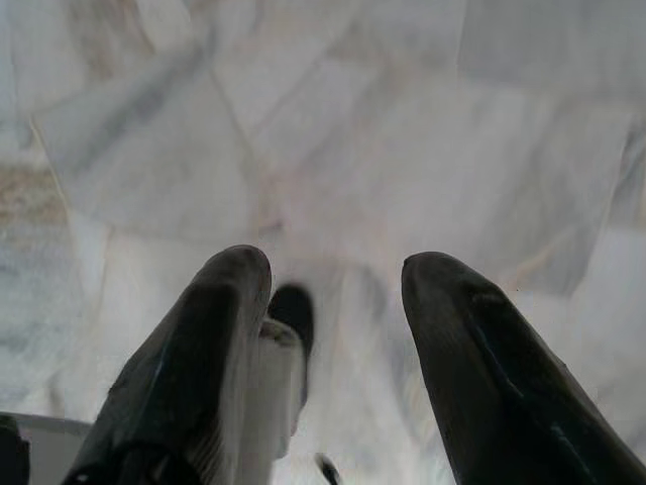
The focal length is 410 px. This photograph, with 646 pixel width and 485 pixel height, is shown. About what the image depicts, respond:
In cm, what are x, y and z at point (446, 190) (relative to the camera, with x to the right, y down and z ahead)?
(20.3, -7.7, 65.6)

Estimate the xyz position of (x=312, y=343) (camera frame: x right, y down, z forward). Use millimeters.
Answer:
(-14, 166, 648)

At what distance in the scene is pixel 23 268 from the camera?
0.668 meters

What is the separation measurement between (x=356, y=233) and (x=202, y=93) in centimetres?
34.7

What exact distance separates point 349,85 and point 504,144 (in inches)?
10.65

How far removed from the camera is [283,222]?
25.93 inches

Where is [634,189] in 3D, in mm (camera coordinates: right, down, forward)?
(505, -79, 649)

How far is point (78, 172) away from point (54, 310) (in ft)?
0.757

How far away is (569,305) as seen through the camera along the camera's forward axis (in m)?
0.642

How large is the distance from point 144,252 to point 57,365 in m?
0.233

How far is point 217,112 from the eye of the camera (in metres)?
0.674

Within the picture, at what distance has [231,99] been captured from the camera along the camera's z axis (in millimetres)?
674

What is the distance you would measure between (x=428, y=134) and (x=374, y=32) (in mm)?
194

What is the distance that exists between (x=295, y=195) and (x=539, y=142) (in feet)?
1.338

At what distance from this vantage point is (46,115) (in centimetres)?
68.1

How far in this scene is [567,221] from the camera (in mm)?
648

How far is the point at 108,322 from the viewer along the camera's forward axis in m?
0.660

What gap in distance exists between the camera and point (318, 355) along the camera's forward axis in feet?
2.120
